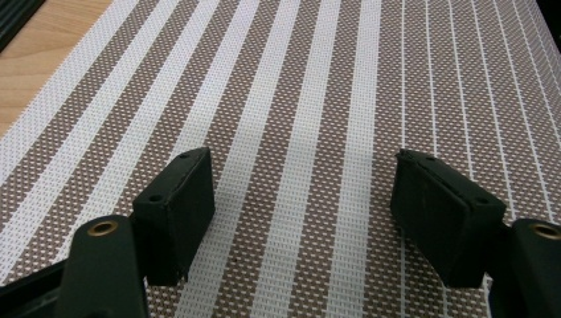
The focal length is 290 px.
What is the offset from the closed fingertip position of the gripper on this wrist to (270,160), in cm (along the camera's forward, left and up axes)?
(0.3, 1.3, 0.6)

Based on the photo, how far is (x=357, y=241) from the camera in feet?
0.33

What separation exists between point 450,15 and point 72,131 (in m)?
0.20

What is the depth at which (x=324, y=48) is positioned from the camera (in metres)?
0.15

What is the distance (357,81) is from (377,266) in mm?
84

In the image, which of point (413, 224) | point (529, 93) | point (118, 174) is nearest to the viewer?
point (413, 224)

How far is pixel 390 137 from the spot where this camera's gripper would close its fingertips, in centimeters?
4.2

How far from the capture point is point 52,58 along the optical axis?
0.462 feet

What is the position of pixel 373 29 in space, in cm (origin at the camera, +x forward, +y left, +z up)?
(15.5, -5.1, 7.0)

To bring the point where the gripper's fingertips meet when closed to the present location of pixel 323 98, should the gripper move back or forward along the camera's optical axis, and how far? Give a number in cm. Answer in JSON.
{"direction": "forward", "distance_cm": 1.9}

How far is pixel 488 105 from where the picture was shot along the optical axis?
5.15 inches

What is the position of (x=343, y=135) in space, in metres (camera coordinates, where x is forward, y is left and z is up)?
(0.122, -0.027, 0.010)

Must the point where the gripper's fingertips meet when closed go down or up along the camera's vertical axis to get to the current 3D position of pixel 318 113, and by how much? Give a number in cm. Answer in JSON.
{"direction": "up", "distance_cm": 2.7}

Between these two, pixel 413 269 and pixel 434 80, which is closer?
pixel 413 269

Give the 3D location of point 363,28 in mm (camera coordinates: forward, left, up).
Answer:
(155, -45, 71)

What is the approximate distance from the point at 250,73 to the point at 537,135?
0.426 ft

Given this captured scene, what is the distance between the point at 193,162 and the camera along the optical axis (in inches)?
3.11

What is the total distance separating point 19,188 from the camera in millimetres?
107

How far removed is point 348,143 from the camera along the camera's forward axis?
0.12 metres

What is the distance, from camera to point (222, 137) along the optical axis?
120 mm

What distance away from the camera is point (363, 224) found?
10.3 centimetres

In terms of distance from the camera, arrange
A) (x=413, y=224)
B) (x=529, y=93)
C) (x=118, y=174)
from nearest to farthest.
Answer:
(x=413, y=224)
(x=118, y=174)
(x=529, y=93)

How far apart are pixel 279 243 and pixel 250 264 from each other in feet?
0.04

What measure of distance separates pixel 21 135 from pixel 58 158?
2.2 centimetres

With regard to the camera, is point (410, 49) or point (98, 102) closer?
point (98, 102)

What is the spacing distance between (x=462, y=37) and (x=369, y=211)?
116 millimetres
